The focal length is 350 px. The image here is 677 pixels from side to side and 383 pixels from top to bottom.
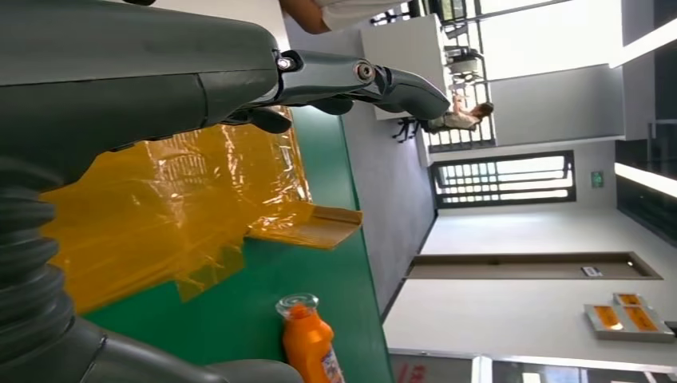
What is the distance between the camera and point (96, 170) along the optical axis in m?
0.283
